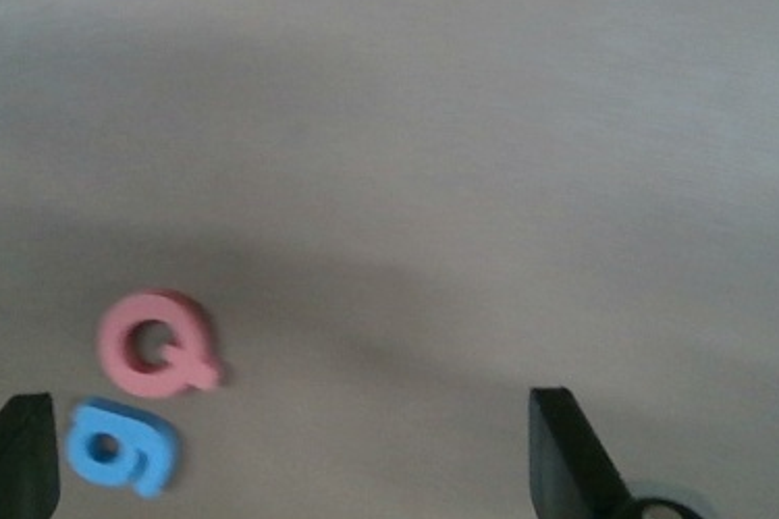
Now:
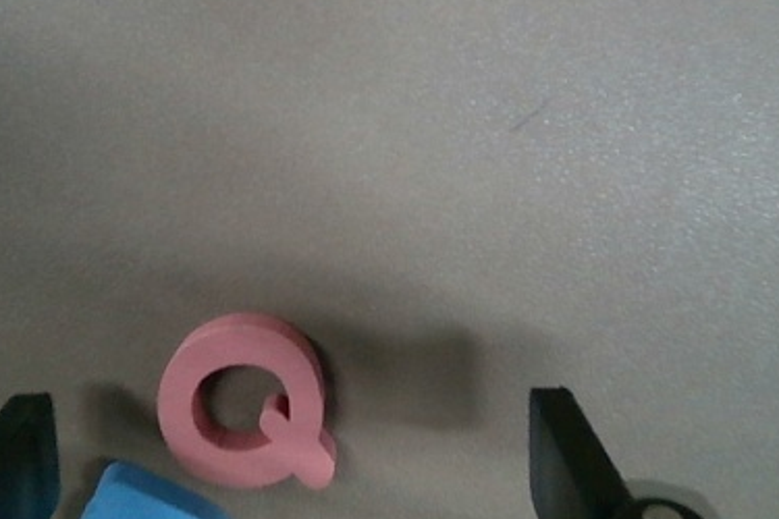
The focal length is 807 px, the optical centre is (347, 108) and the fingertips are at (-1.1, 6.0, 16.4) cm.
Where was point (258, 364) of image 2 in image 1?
[160, 319]
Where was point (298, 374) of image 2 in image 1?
[185, 324]
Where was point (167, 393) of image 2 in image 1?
[101, 343]
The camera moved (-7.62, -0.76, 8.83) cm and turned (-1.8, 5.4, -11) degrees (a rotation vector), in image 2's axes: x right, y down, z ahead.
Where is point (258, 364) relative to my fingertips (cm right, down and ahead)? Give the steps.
In image 1: (160, 319)
Lens distortion: small
Without the rotation = (160, 319) rotated by (1.8, -5.4, 11) degrees = (44, 250)
Shift in x = 44 − 258 = -214 px
Pixels from centre = 44 − 347 = -303 px
Depth = (focal length × move right − pixels from centre × move ahead) ÷ shift = (807 × (-7.62) − (-303) × 8.83) ÷ (-214) = (-6149.34 − (-2675.49)) ÷ (-214) = -3473.85 ÷ (-214) = 16.2 cm
Right of the camera = (x − centre x) × depth ÷ focal length = (258 − 347) × 16.2 ÷ 807 = -1.8 cm
Down from the camera = (y − centre y) × depth ÷ focal length = (364 − 108) × 16.2 ÷ 807 = 5.1 cm
From the fingertips = (right, down, depth) − fingertips = (-1.8, 5.1, 16.2) − (-1.1, 6.0, 16.4) = (-0.7, -0.9, -0.2) cm
Would the fingertips close on that exact spot? yes
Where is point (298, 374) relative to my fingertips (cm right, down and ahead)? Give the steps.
In image 1: (185, 324)
Lens distortion: small
Without the rotation = (185, 324) rotated by (1.8, -5.4, 11) degrees = (69, 260)
Shift in x = 69 − 298 = -229 px
Pixels from centre = 69 − 347 = -278 px
Depth = (focal length × move right − pixels from centre × move ahead) ÷ shift = (807 × (-7.62) − (-278) × 8.83) ÷ (-229) = (-6149.34 − (-2454.74)) ÷ (-229) = -3694.6 ÷ (-229) = 16.1 cm
Right of the camera = (x − centre x) × depth ÷ focal length = (298 − 347) × 16.1 ÷ 807 = -1.0 cm
Down from the camera = (y − centre y) × depth ÷ focal length = (374 − 108) × 16.1 ÷ 807 = 5.3 cm
From the fingertips = (right, down, depth) − fingertips = (-1.0, 5.3, 16.1) − (-1.1, 6.0, 16.4) = (0.1, -0.7, -0.3) cm
Would the fingertips close on that exact spot? yes
